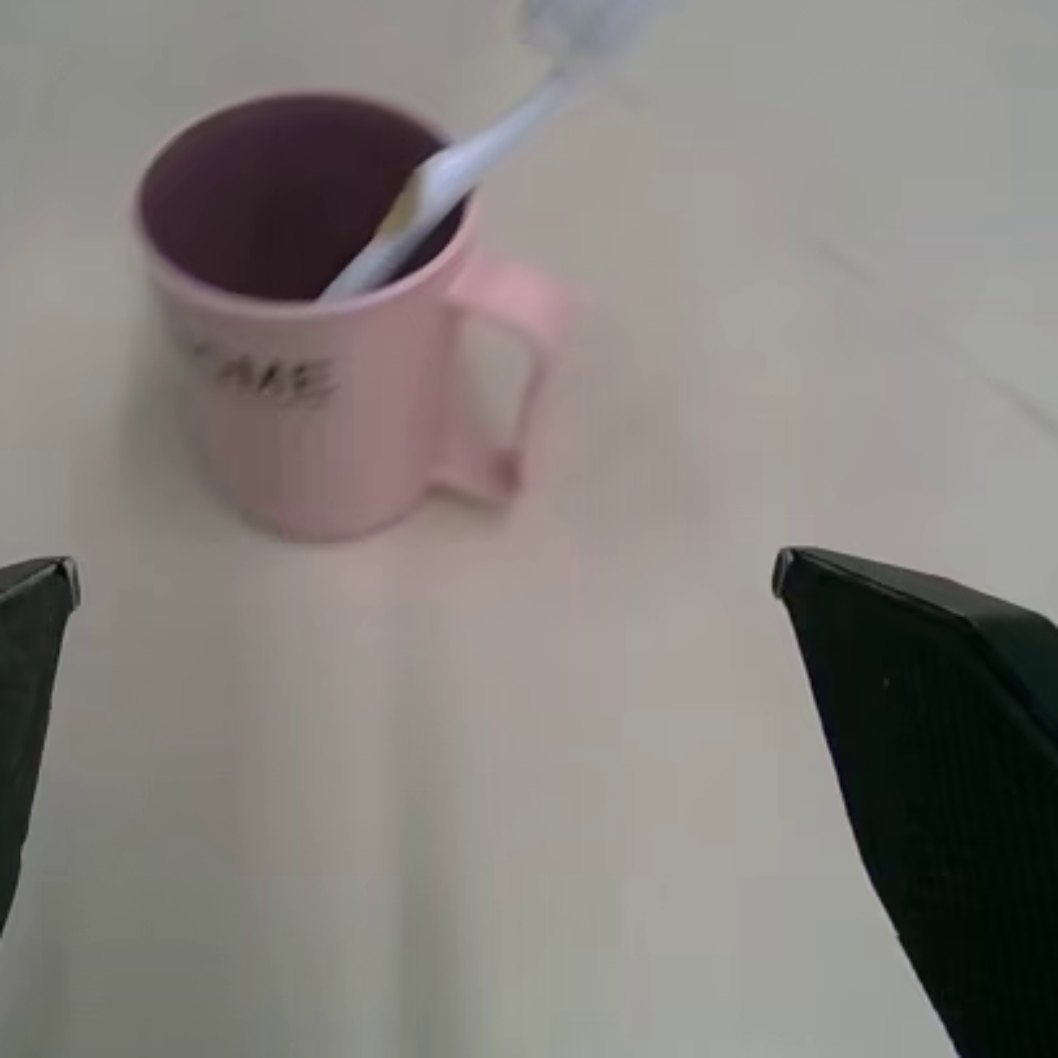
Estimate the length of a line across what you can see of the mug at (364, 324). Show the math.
Real size ≈ 11.2 cm
Edges: (310, 95), (409, 510)
Apparent size = sqrt((409 - 310)^2 + (510 - 95)^2) = 427 px
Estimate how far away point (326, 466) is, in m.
0.255
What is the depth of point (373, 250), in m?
0.230
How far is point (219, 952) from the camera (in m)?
0.236
